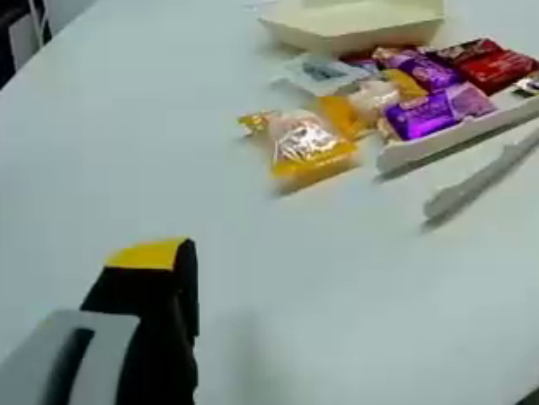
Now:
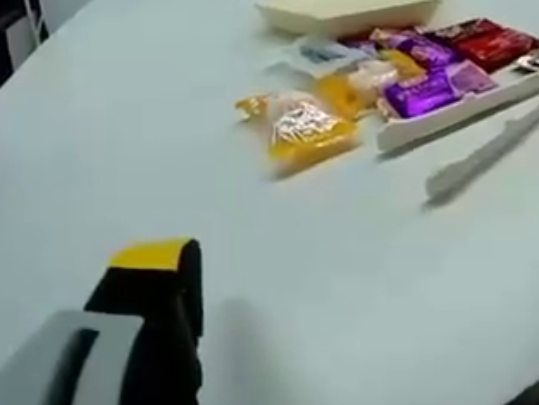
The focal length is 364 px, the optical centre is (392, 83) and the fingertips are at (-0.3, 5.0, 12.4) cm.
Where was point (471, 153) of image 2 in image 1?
[468, 177]
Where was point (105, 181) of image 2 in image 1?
[107, 188]
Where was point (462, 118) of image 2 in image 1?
[460, 140]
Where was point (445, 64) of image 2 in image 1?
[445, 86]
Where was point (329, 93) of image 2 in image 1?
[331, 113]
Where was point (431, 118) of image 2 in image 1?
[430, 140]
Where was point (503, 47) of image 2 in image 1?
[504, 69]
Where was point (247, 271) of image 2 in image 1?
[248, 281]
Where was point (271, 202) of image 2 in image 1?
[272, 218]
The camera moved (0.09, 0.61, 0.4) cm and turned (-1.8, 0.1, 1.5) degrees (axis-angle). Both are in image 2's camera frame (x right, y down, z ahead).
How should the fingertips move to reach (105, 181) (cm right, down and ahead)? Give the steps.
Same point in image 1: (107, 188)
Lens distortion: too large to triangulate
Estimated depth ≈ 17.6 cm
Right of the camera ≈ -18.7 cm
Down from the camera ≈ 6.4 cm
From the fingertips = (right, down, depth) − fingertips = (-18.7, 6.4, 17.6) − (-0.3, 5.0, 12.4) = (-18.4, 1.4, 5.2) cm
Would closing now pinch that exact spot? no
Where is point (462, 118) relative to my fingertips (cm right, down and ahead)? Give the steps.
Same point in image 1: (460, 140)
Lens distortion: small
Corrected for the turn = (460, 140) rotated by (1.8, -0.1, -1.5) degrees = (460, 127)
Shift in y = 127 − 118 = 9 px, too small to triangulate
Estimated depth ≈ 21.7 cm
Right of the camera = (x − centre x) × depth ÷ focal length = (462 − 392) × 21.7 ÷ 364 = 4.2 cm
Down from the camera = (y − centre y) × depth ÷ focal length = (118 − 83) × 21.7 ÷ 364 = 2.1 cm
From the fingertips = (right, down, depth) − fingertips = (4.2, 2.1, 21.7) − (-0.3, 5.0, 12.4) = (4.5, -2.9, 9.3) cm
Would closing now pinch that exact spot? no
